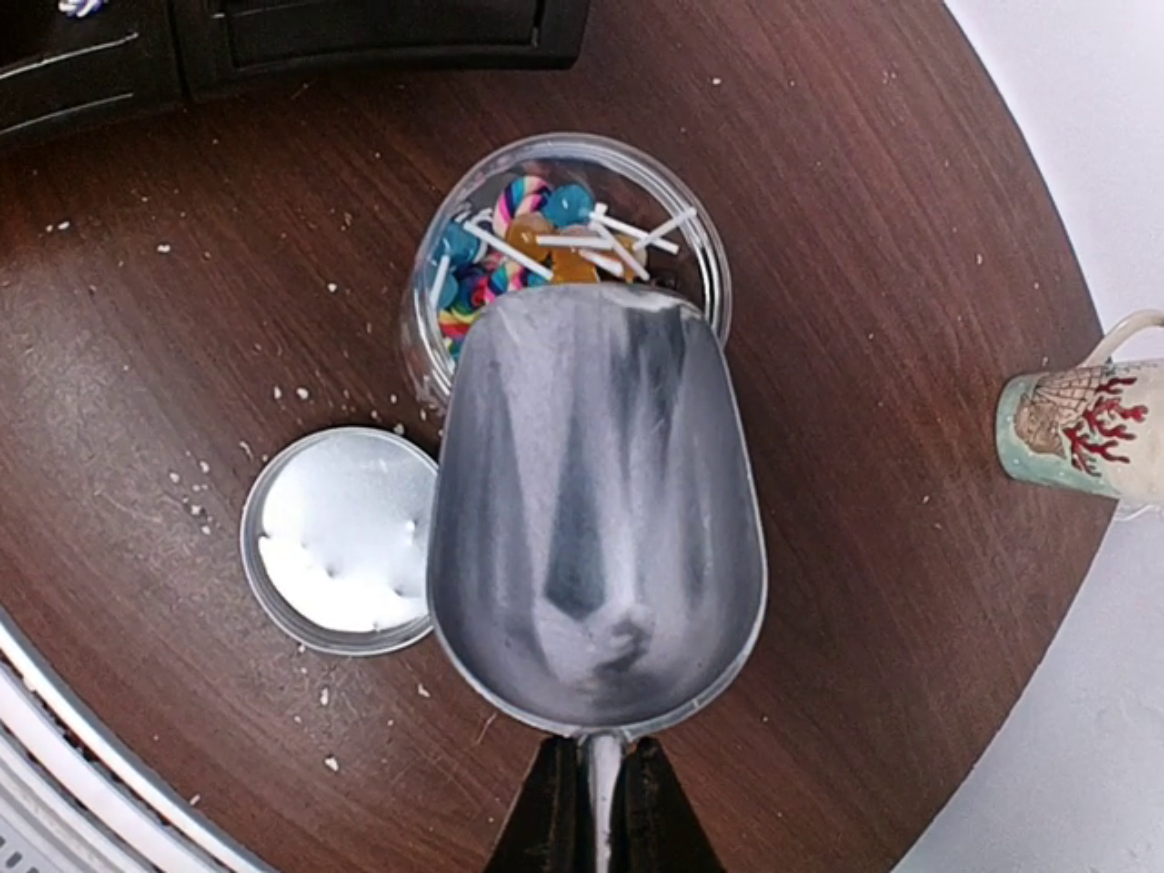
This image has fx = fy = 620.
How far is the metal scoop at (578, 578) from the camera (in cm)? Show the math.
Physical size ≈ 6.0 cm
Opposite edges: (430, 578), (764, 578)
Size in pixels = 764 − 430 = 334 px
Distance = focal length × physical size ÷ size in pixels = 620 × 6.0 ÷ 334 = 11.1 cm
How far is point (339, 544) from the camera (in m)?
0.22
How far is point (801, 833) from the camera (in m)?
0.31
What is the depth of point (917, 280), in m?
0.33
